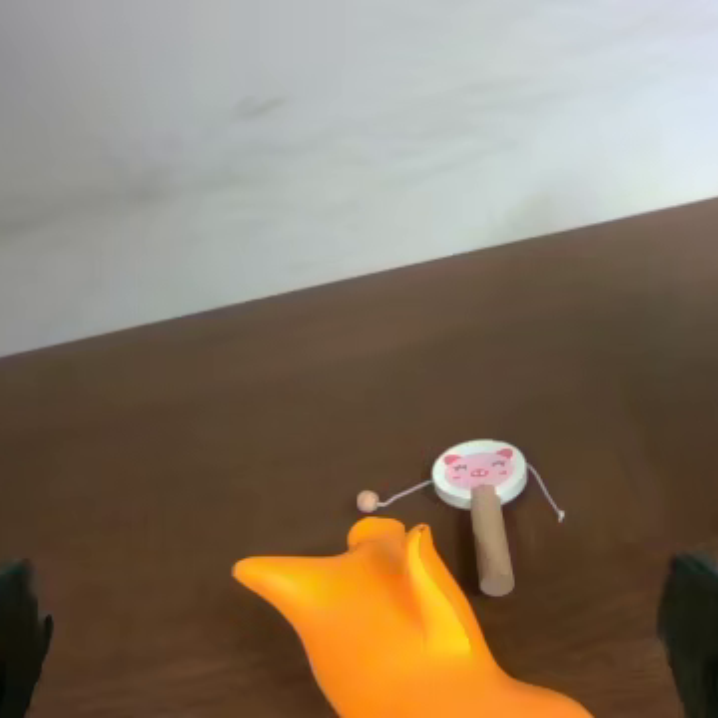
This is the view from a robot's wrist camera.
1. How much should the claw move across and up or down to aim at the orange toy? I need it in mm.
5 mm to the right, then 103 mm down
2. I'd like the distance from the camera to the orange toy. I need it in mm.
224 mm
